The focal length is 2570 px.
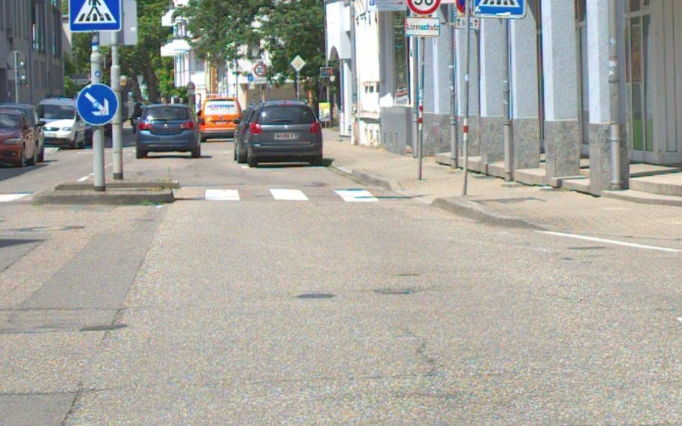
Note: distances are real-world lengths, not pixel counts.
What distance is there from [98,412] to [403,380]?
1714 millimetres

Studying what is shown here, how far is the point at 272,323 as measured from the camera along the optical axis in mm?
16178

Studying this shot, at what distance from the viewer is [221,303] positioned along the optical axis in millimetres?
18055

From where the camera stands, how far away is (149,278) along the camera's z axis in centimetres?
2075

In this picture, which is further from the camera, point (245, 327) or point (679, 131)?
point (679, 131)

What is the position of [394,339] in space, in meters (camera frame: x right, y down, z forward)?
(0.31, 0.73, 14.98)

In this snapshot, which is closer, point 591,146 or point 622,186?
point 622,186

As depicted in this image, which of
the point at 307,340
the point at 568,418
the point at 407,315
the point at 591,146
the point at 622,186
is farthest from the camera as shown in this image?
the point at 591,146

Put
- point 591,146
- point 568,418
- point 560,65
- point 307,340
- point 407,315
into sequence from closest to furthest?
point 568,418 → point 307,340 → point 407,315 → point 591,146 → point 560,65

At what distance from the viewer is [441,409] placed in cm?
1197

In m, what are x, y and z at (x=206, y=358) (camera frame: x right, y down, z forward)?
(-0.74, 0.80, 14.28)

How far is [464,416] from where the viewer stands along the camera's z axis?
38.3ft

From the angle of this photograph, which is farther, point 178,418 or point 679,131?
point 679,131

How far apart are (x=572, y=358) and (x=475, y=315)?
2.57 m

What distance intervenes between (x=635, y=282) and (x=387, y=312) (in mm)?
2655

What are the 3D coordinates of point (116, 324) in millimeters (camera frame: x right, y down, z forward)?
(-1449, 714, 16639)

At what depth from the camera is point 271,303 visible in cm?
1772

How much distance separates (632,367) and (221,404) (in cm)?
239

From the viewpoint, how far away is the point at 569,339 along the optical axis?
14.8 meters

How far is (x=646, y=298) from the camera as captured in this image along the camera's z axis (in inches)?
674

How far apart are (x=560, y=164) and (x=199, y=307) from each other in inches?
897

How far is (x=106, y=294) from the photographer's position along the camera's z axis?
1907 cm

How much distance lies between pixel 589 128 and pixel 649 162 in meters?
4.01
